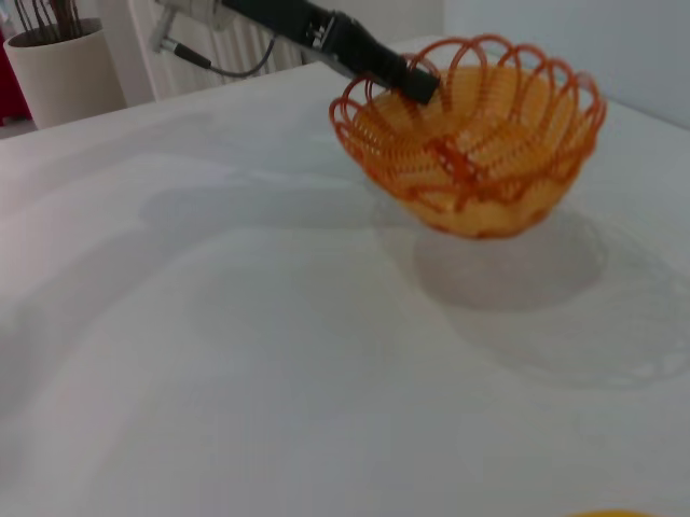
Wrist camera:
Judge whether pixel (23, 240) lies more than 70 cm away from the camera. nope
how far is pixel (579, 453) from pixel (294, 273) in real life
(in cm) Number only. 20.6
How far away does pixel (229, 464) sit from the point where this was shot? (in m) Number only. 0.295
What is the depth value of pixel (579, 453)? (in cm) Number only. 27.9
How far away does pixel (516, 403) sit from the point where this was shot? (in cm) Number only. 30.6
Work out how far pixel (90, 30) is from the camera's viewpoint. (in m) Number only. 1.852
